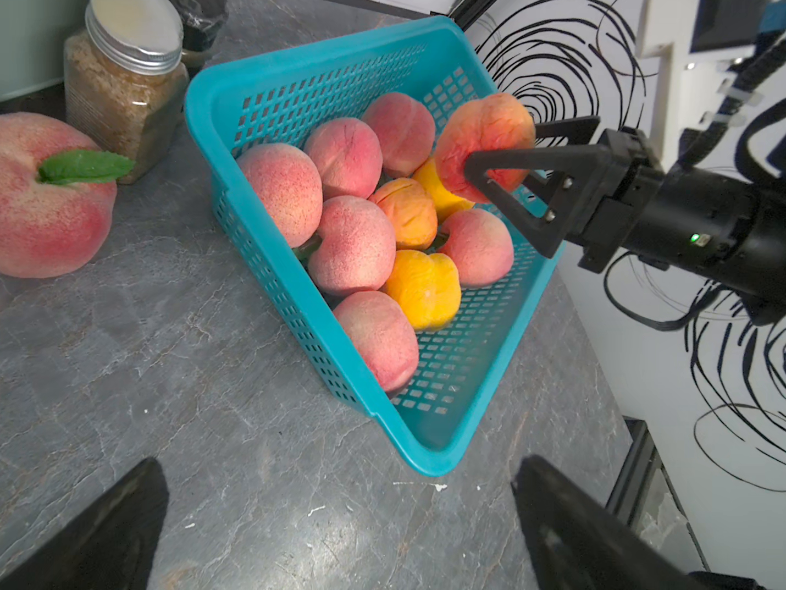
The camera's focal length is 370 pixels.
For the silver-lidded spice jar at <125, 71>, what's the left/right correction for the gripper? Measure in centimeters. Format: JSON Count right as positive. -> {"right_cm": -10.8}
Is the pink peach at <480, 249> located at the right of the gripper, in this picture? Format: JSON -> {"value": true}
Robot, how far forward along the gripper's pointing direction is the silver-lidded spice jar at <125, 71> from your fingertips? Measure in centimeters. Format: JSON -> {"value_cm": 14.5}
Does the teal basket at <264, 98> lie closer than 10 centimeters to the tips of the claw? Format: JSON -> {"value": false}
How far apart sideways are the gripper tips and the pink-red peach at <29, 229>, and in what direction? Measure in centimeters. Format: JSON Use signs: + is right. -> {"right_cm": -14.5}
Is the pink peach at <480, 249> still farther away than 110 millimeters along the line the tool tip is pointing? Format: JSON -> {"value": true}
